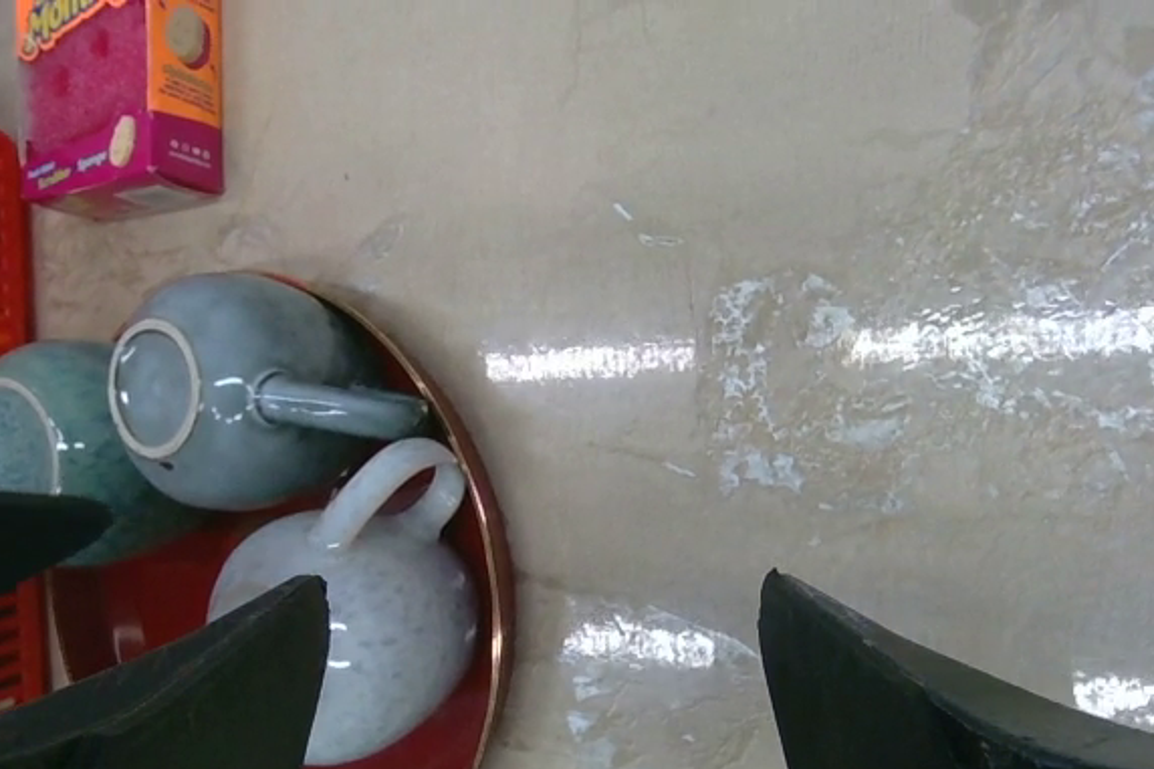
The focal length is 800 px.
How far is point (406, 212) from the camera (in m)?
0.35
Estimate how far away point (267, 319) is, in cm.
29.4
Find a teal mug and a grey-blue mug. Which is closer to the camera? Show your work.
Teal mug: at (33, 424), depth ~ 33.4 cm
Grey-blue mug: at (247, 402), depth ~ 28.5 cm
Comparison: 28.5 < 33.4
Closer: grey-blue mug
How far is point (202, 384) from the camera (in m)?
0.28
